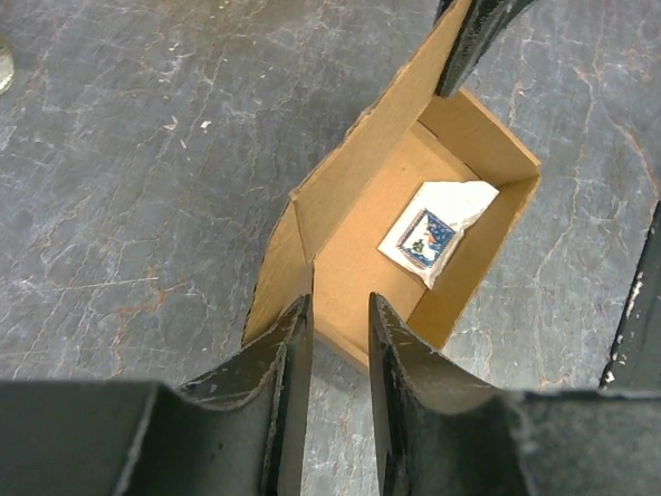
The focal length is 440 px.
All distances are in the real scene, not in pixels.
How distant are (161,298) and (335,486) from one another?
16.2 centimetres

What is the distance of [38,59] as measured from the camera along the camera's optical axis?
33.4 cm

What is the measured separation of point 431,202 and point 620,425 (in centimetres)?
29.9

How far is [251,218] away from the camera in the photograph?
0.316 metres

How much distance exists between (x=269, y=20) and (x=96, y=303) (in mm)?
267

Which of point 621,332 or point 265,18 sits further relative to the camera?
point 265,18

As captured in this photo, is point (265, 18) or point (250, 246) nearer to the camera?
point (250, 246)

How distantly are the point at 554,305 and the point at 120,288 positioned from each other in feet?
1.019

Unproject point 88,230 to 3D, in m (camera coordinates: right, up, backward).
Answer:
(-0.162, 0.012, -0.297)

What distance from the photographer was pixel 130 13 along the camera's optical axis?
359 millimetres

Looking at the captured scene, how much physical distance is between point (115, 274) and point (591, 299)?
348mm

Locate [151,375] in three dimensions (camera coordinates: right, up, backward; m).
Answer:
(-0.111, -0.079, -0.274)

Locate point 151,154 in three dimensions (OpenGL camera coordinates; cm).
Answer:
(-13.0, 6.8, -32.2)

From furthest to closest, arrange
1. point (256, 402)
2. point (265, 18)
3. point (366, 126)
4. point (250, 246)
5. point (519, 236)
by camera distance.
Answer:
point (265, 18)
point (519, 236)
point (250, 246)
point (366, 126)
point (256, 402)

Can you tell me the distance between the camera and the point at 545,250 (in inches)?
13.43

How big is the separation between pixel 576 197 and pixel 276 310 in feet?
1.069

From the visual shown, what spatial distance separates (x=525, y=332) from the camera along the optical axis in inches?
12.46

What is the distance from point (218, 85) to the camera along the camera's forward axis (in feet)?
1.142

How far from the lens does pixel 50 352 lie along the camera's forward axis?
27.0 centimetres

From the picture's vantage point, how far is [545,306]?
0.325 m

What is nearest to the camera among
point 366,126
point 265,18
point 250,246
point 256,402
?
point 256,402

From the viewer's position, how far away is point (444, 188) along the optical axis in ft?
1.067

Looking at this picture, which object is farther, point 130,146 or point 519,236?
point 519,236
